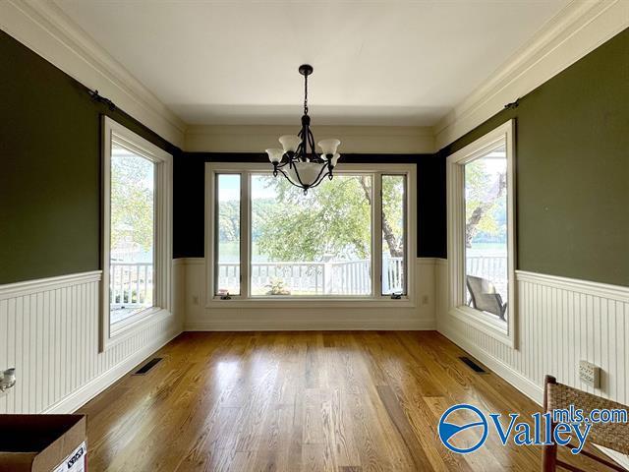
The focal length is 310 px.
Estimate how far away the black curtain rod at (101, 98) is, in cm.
259.4
